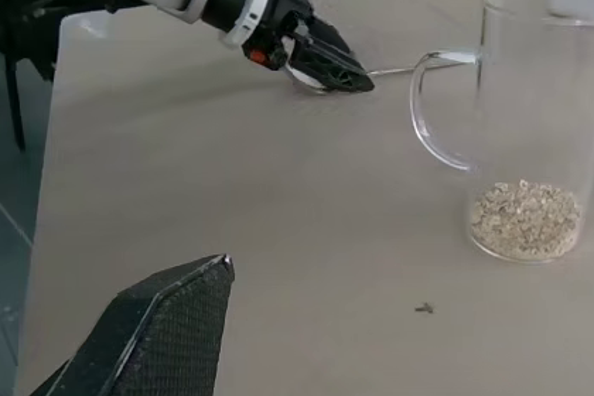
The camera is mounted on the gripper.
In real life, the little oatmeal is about 5 cm long.
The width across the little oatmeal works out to 4 cm.
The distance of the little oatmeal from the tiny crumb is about 7 cm.
